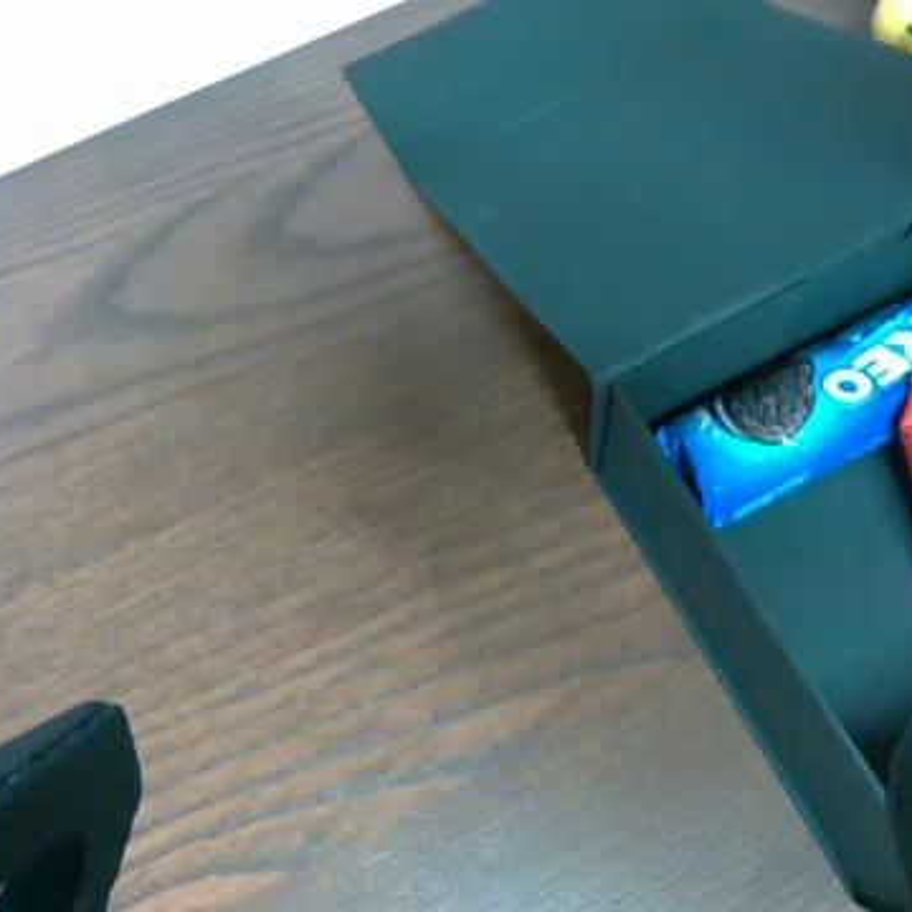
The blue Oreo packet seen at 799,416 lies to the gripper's right.
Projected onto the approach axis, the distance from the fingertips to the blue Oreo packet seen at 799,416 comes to 208mm.
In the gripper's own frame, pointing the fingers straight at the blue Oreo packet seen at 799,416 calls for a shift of 108mm right and 48mm down.
